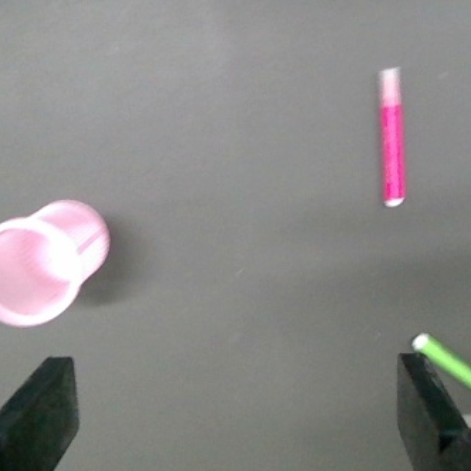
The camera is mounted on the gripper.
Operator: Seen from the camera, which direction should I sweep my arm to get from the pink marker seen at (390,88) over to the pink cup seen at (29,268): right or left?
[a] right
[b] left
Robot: [b]
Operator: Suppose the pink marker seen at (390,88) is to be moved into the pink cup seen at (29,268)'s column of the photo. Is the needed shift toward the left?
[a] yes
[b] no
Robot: [a]
